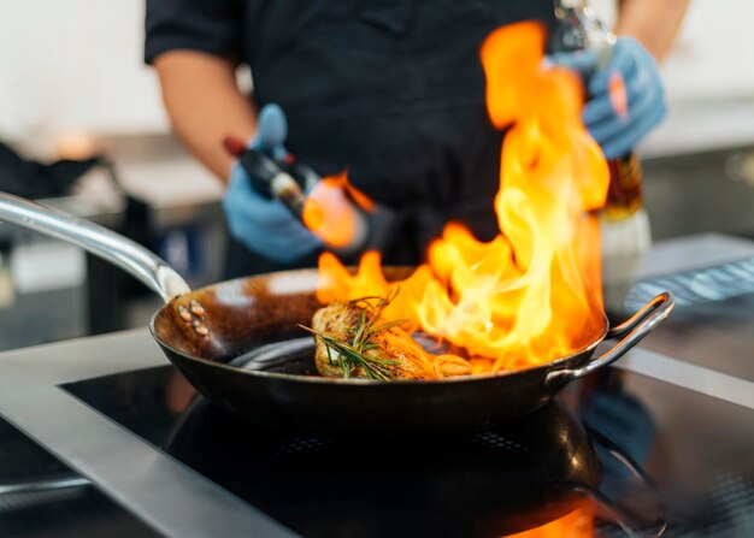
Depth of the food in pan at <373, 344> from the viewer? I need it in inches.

Roughly 35.9 in.

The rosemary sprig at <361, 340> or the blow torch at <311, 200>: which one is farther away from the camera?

The blow torch is more distant.

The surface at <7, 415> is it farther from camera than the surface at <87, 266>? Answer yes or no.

No.

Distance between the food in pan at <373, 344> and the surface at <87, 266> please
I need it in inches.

About 38.3 in apart.

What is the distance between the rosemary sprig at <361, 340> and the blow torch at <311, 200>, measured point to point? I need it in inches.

It's about 15.1 in.

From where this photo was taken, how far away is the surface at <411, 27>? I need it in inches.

Its depth is about 55.9 in.

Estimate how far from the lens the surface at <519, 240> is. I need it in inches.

Its depth is about 41.2 in.

